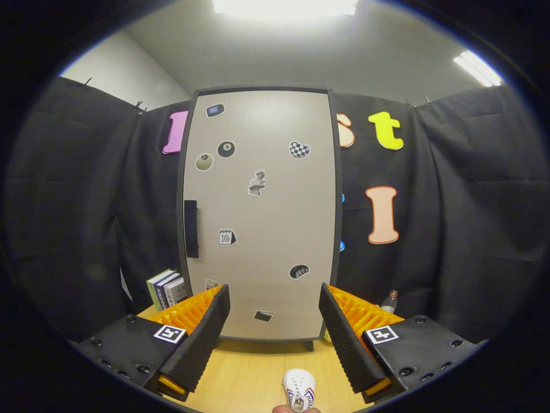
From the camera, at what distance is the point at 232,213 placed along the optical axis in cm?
41.9

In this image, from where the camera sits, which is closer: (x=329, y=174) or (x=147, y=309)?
(x=329, y=174)

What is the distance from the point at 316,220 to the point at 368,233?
671 millimetres

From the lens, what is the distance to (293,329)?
0.44 metres

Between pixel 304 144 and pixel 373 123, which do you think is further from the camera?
pixel 373 123

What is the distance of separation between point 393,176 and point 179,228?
1052mm

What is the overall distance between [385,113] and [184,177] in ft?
3.91

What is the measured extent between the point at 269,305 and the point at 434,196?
42.07 inches

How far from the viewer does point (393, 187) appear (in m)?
0.90

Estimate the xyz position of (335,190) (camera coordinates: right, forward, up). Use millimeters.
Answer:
(136, 411, 44)

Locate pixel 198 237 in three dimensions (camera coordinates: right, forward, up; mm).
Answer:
(-184, 421, -85)

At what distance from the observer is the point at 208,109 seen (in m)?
0.42

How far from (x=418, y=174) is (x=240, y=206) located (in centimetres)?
100.0

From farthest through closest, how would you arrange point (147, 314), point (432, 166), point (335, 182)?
point (432, 166) > point (147, 314) > point (335, 182)

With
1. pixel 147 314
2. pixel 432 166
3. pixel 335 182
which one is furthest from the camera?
pixel 432 166

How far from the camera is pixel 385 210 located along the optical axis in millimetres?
899

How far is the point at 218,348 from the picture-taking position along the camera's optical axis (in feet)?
1.55

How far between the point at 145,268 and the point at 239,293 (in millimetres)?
956

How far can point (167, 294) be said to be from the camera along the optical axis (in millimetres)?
554

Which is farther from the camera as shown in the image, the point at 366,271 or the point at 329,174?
the point at 366,271

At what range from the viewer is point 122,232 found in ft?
3.22

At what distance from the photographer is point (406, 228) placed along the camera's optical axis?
85.6 centimetres

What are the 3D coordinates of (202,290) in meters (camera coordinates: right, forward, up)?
(-0.196, 0.428, -0.252)
